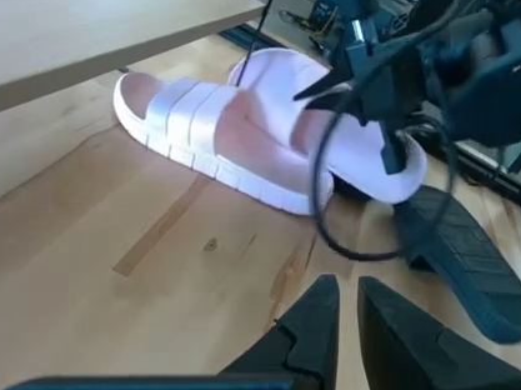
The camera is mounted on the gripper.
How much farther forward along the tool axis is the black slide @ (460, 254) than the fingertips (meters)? 0.272 meters
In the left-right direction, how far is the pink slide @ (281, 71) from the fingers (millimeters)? 45 millimeters left
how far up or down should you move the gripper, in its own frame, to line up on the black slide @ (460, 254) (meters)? 0.113 meters down
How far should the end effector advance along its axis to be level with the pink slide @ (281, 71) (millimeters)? 376 millimeters
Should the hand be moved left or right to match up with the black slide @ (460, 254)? right
